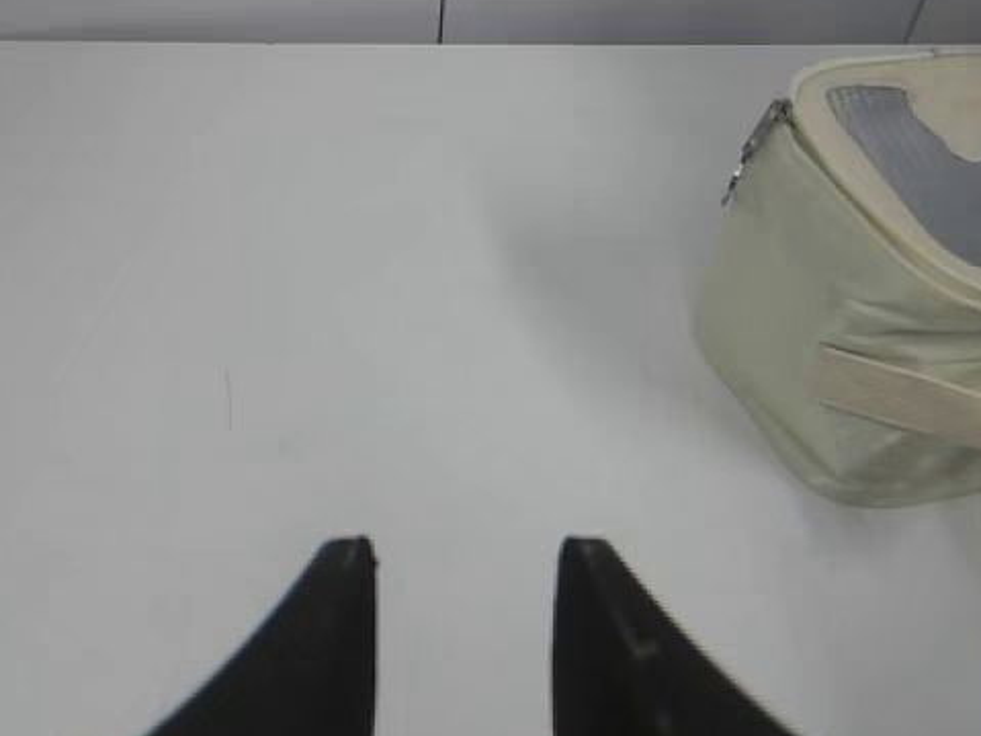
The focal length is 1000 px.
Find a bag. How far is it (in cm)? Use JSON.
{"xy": [904, 324], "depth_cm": 36.8}
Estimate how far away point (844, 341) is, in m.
0.39
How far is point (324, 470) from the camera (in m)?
0.43
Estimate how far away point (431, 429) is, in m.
0.45
